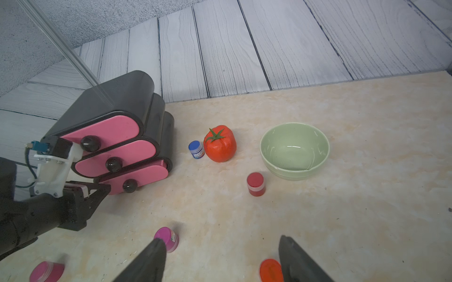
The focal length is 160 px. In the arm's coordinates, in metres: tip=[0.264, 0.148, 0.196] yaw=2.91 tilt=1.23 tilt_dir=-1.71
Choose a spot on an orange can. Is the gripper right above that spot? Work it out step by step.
Orange can: at (270, 269)
Spot straight below the gripper: (258, 280)
Error right in the image ≈ 0.019 m
Error up in the image ≈ 0.006 m
Image right, in the arm's axes = (cos(yaw), sin(yaw)) = (cos(2.91), sin(2.91)) = (-0.973, 0.230)
Image up, in the arm's axes = (-sin(yaw), cos(yaw)) = (-0.230, -0.973)
Move = error right × image right + error up × image up = 0.019 × (-0.973, 0.230) + 0.006 × (-0.230, -0.973) = (-0.020, -0.001) m
Goal = tip + move = (0.264, 0.148) + (-0.020, -0.001) = (0.244, 0.147) m
Distance to move = √((-0.020)² + (-0.001)²) = 0.02002 m
Lined up (within 0.02 m)? 0.02002 ≥ 0.02, so no
